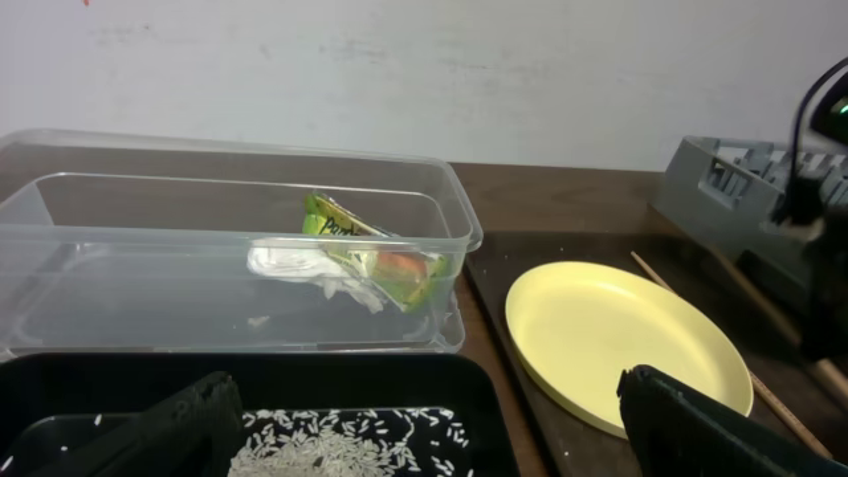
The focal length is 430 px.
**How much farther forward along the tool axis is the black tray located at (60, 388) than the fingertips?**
about 0.102 meters

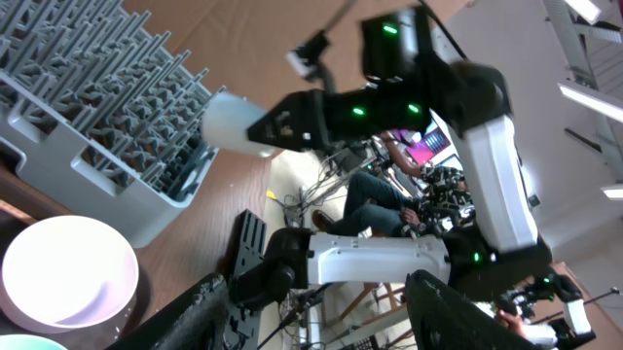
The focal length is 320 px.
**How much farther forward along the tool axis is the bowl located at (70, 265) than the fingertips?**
about 0.195 meters

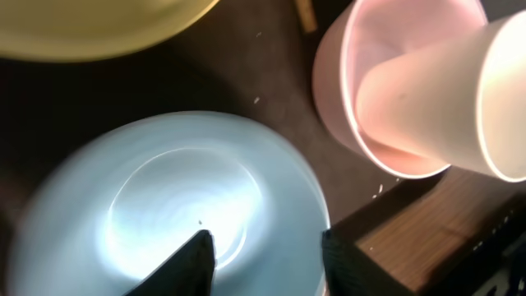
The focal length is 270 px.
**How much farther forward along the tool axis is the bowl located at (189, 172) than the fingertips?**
about 0.051 meters

